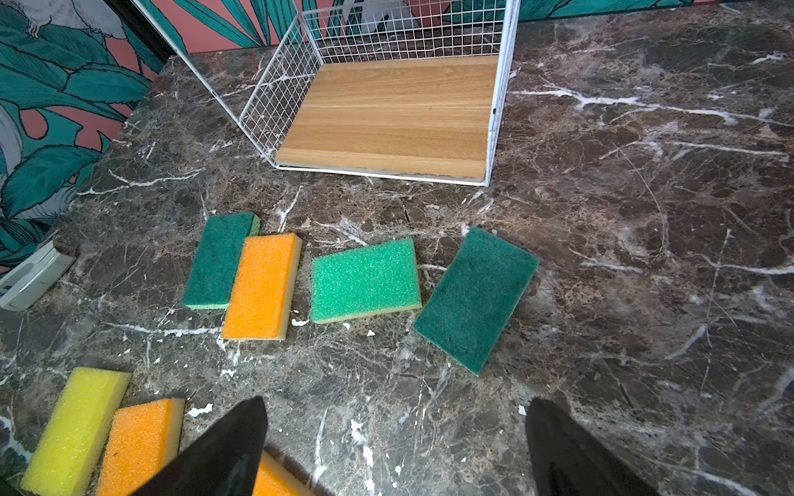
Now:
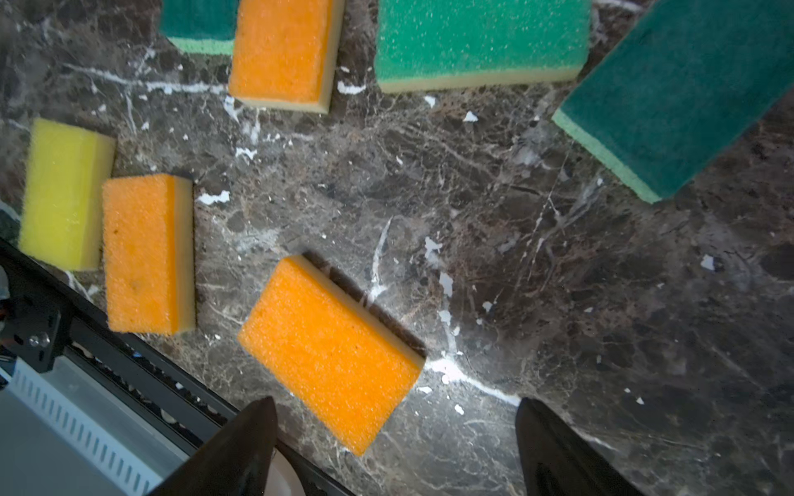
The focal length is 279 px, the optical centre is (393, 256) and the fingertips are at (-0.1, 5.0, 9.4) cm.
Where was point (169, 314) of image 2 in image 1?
out of view
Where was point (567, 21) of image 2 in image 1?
[406, 284]
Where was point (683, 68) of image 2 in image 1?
[463, 304]
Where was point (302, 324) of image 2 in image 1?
out of view
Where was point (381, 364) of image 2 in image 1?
out of view
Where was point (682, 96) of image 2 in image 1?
[466, 318]
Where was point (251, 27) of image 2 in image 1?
[239, 297]
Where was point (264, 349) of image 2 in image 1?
out of view
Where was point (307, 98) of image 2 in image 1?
[271, 336]
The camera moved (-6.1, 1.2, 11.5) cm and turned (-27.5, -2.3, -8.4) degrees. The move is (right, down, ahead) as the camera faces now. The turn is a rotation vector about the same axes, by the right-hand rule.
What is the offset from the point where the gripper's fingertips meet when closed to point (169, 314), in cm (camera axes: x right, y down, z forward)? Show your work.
Match in image 1: out of view, so can't triangulate
Depth by eye ~ 21.5 cm
Right of the camera ~ -17.4 cm
Down from the camera ~ 4.2 cm
Offset = (right, down, depth) - fingertips = (-17.4, 4.2, 21.5) - (-0.1, 5.0, 9.4) = (-17.3, -0.8, 12.1) cm
Between the fingers? no
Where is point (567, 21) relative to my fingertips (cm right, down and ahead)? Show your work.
Match in image 1: (406, 284)
Lens distortion: small
Without the rotation = (406, 284) rotated by (27.5, 2.3, 8.4) degrees = (425, 148)
Shift in x = 425 - 567 = -142 px
Pixels from centre = 425 - 393 = 32 px
Depth = (focal length * move right - pixels from centre * move ahead) / shift = (279 * (-6.1) - 32 * 11.5) / (-142) = (-1701.9 - 368) / (-142) = -2069.9 / (-142) = 14.6 cm
Right of the camera ~ 9.1 cm
Down from the camera ~ -11.6 cm
Offset = (right, down, depth) - fingertips = (9.1, -11.6, 14.6) - (-0.1, 5.0, 9.4) = (9.2, -16.6, 5.2) cm
Between the fingers? no
